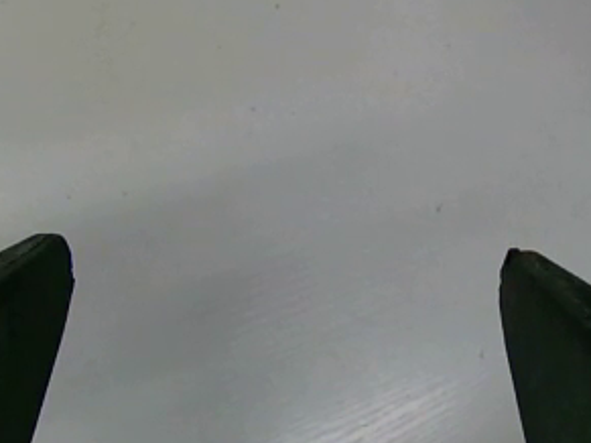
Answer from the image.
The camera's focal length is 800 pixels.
the surface at [559, 96] behind the surface at [98, 421] (depth) (meters): 0.109
the surface at [165, 307] distance from the surface at [206, 307] (meters): 0.018
lens-to-surface at [336, 285] distance (meters): 0.387
the surface at [189, 248] z-depth (meters): 0.359
